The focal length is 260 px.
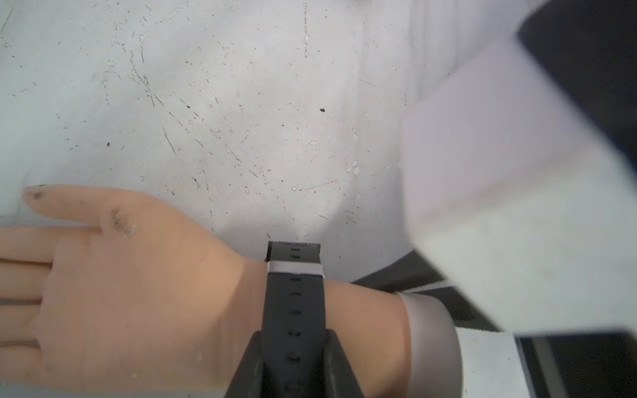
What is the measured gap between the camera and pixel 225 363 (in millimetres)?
101

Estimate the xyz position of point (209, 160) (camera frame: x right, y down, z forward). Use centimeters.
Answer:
(-7.4, -2.5, 17.0)

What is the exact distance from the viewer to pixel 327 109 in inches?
7.89

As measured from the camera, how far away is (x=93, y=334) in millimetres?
107

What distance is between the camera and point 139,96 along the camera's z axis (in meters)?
0.171

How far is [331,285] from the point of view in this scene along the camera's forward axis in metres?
0.110

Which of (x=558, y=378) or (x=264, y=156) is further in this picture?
(x=264, y=156)

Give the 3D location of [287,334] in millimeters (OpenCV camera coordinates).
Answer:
(-10, 40, 82)

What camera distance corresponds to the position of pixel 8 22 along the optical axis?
6.43 inches

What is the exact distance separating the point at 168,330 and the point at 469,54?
11.90 inches

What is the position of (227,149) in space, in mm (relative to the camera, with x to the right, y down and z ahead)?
(-63, -32, 174)

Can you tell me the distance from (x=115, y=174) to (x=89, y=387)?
108mm

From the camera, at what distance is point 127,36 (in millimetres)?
181

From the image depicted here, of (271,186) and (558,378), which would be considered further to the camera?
(271,186)

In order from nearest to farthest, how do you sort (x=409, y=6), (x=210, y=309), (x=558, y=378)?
(x=558, y=378)
(x=210, y=309)
(x=409, y=6)

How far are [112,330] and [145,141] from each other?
0.361 feet

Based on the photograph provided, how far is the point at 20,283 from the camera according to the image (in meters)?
0.113

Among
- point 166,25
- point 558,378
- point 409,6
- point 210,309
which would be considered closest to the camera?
point 558,378

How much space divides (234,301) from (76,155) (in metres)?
0.144

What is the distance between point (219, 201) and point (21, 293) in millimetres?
104

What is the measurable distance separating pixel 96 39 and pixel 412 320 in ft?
0.852

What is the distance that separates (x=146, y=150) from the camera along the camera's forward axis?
0.532ft

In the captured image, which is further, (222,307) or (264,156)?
(264,156)
